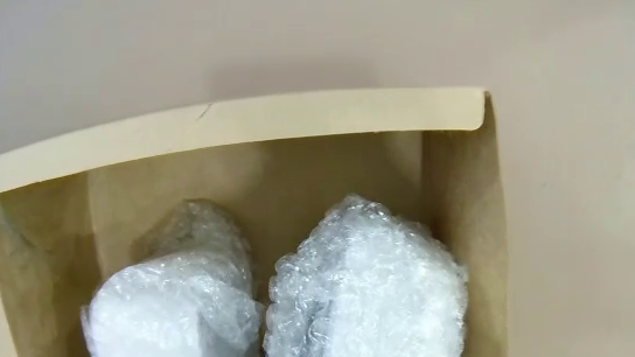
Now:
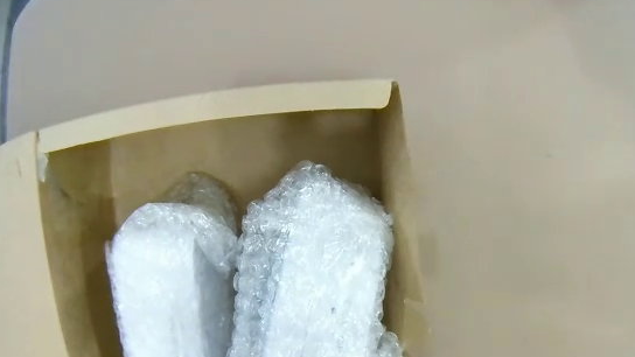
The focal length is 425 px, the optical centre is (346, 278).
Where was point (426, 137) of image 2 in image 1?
hidden
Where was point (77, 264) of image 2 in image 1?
[51, 328]
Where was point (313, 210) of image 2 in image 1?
[371, 273]
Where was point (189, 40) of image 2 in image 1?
[183, 28]
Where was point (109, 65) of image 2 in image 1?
[83, 64]
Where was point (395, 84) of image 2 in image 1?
[487, 95]
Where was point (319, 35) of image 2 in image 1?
[352, 20]
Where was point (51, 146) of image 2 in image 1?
[1, 185]
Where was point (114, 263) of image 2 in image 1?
[95, 338]
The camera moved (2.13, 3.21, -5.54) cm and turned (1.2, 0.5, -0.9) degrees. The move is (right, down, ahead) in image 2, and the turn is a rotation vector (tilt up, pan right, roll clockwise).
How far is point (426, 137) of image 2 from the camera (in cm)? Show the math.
Match in image 1: hidden, so can't triangulate
Estimated depth: about 26.4 cm
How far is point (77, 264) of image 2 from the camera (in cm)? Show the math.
Match in image 1: (51, 328)
Lens distortion: too large to triangulate
Estimated depth: about 21.4 cm
